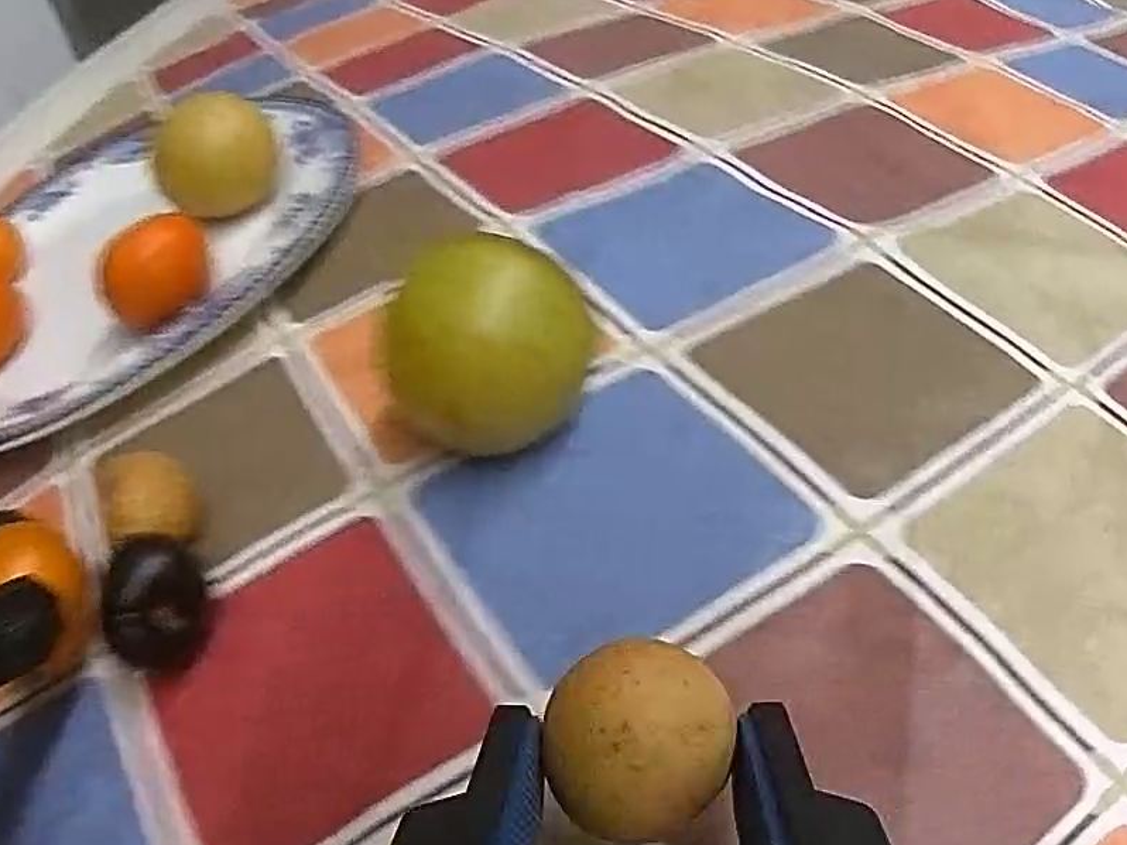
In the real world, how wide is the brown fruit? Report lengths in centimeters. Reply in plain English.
To fit around the brown fruit, the fingers should spread 2.5 cm.
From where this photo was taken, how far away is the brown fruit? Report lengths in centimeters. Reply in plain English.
As far as I can tell, the brown fruit is 10.5 cm from the camera.
